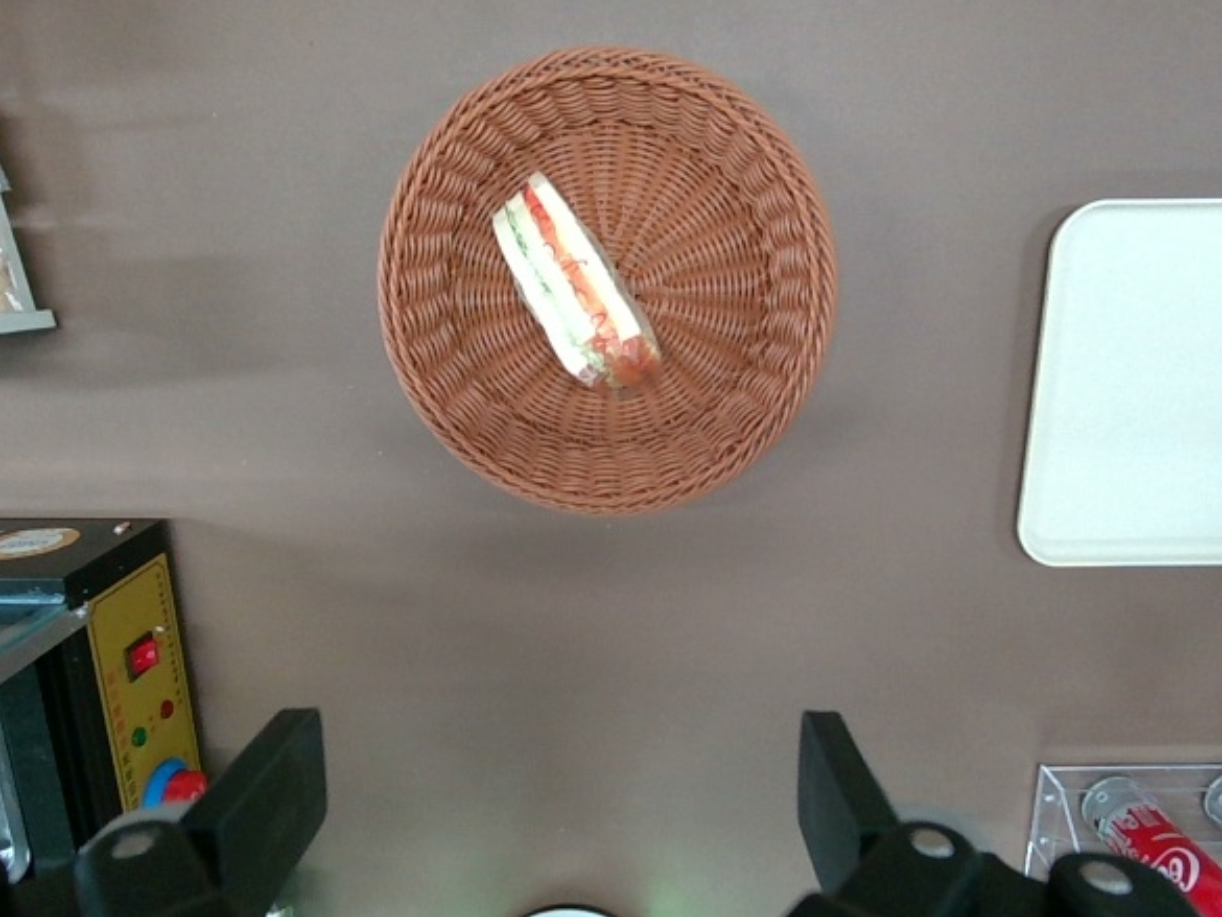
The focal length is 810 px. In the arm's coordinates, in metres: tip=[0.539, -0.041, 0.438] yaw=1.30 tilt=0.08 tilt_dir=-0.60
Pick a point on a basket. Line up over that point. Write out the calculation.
Basket: at (748, 402)
Where the gripper would land: (622, 396)
Error right in the picture: about 0.086 m
Error up in the picture: about -0.001 m
Picture right, in the arm's axes = (cos(yaw), sin(yaw)) = (cos(1.30), sin(1.30)) = (0.267, 0.964)
Picture up, in the arm's axes = (-sin(yaw), cos(yaw)) = (-0.964, 0.267)
Move = error right * picture right + error up * picture up = 0.086 * (0.267, 0.964) + (-0.001) * (-0.964, 0.267) = (0.024, 0.083) m
Target = tip + move = (0.539, -0.041) + (0.024, 0.083) = (0.563, 0.042) m
Distance to move = sqrt(0.024^2 + 0.083^2) = 0.086 m
Lined up already (within 0.02 m)? 0.086 >= 0.02, so no
